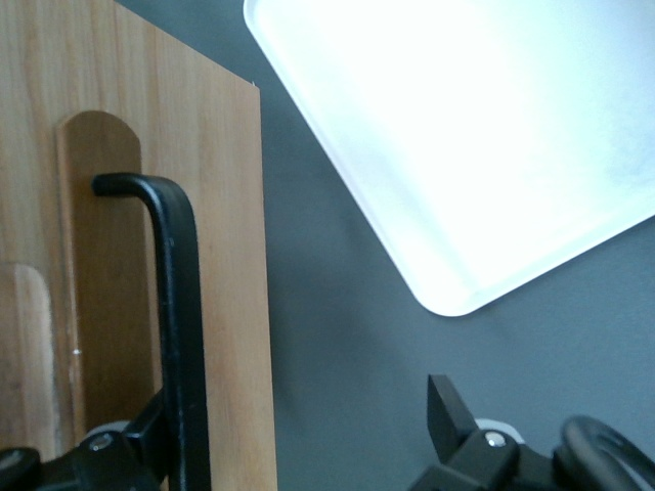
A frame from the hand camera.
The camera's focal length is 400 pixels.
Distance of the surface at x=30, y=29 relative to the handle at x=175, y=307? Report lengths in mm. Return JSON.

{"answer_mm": 100}

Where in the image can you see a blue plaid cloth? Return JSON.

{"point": null}

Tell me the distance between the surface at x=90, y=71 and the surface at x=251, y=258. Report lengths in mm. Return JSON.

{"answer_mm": 110}

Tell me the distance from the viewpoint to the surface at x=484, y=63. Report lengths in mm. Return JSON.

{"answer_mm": 330}

